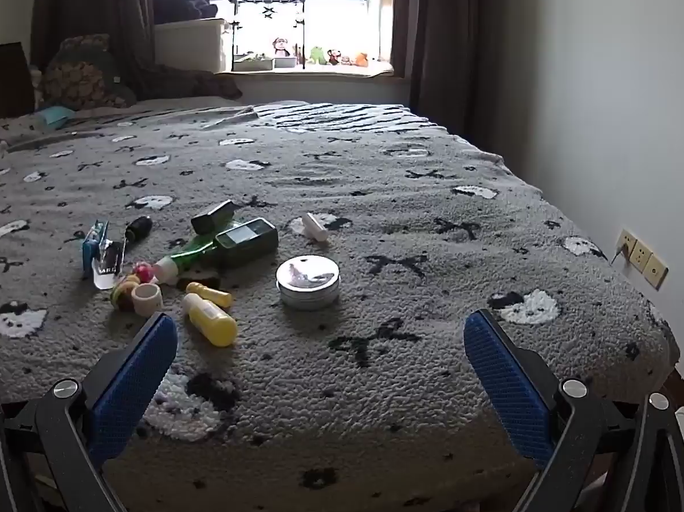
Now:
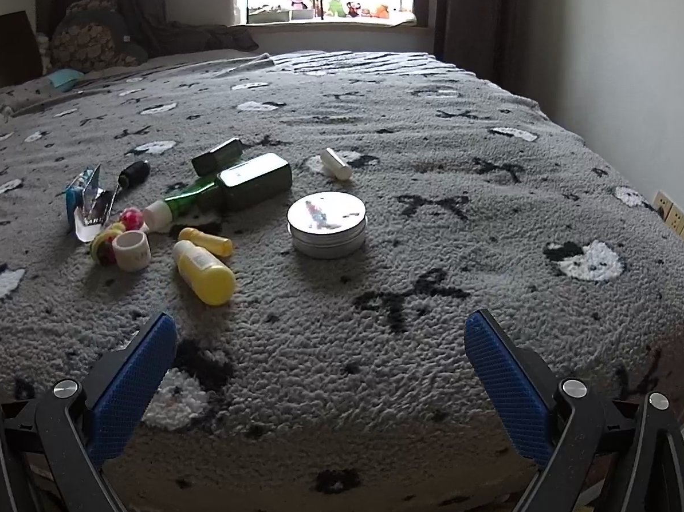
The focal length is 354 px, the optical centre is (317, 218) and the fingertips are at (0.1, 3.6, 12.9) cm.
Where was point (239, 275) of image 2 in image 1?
[239, 322]
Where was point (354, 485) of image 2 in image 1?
[333, 481]
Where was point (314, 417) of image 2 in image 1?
[301, 429]
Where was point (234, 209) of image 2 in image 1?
[230, 266]
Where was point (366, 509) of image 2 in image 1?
[343, 505]
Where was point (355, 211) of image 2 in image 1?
[330, 272]
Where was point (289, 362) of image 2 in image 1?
[281, 389]
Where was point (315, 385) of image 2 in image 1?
[301, 406]
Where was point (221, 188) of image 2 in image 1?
[220, 249]
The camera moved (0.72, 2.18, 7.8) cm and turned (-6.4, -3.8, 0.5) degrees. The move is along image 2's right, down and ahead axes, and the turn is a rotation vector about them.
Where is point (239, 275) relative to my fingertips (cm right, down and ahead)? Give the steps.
Match in image 1: (239, 322)
Lens distortion: too large to triangulate
Depth by eye ≈ 28.4 cm
Right of the camera ≈ -6.4 cm
Down from the camera ≈ 4.7 cm
From the fingertips = (right, down, depth) − fingertips = (-6.4, 4.7, 28.4) − (0.1, 3.6, 12.9) = (-6.5, 1.1, 15.5) cm
Between the fingers? no
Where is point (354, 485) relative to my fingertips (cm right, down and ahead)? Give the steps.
Match in image 1: (333, 481)
Lens distortion: too large to triangulate
Depth by eye ≈ 17.3 cm
Right of the camera ≈ 2.4 cm
Down from the camera ≈ 16.7 cm
From the fingertips = (right, down, depth) − fingertips = (2.4, 16.7, 17.3) − (0.1, 3.6, 12.9) = (2.3, 13.1, 4.4) cm
Between the fingers? no
